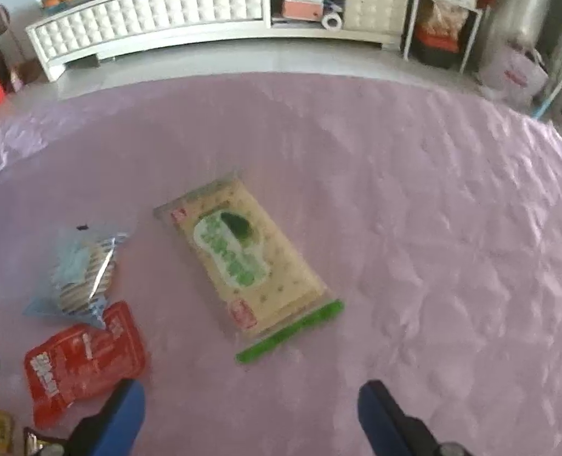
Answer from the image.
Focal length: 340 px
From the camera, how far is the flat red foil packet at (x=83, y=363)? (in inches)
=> It's about 6.6 inches away.
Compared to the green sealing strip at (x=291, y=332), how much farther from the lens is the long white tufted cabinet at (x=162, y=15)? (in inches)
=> Close to 39.4 inches.
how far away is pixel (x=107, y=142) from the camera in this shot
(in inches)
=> 11.5 inches, roughly.
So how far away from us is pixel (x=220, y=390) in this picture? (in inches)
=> Somewhere near 6.5 inches.
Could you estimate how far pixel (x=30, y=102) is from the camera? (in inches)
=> That's 49.2 inches.
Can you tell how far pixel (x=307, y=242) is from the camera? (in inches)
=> 8.7 inches or so.
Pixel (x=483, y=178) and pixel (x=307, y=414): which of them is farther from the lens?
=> That's pixel (x=483, y=178).
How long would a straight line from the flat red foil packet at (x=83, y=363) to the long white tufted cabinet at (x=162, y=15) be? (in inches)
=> It comes to 59.0 inches.
